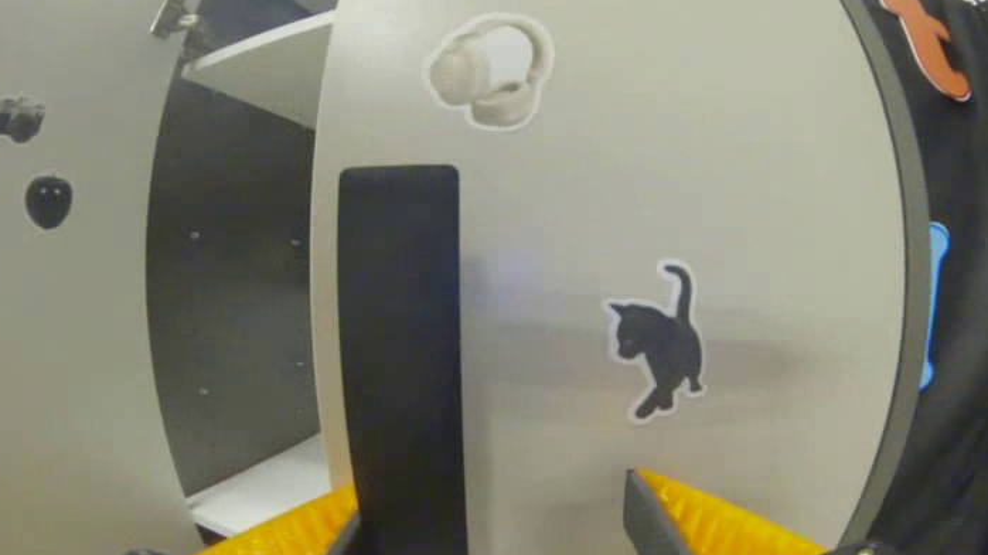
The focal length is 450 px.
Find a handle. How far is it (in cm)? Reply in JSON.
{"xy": [399, 367], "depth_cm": 11.3}
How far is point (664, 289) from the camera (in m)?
0.14
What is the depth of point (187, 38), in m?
0.26
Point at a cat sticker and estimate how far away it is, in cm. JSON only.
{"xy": [661, 340], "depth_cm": 14.6}
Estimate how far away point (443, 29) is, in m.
0.14
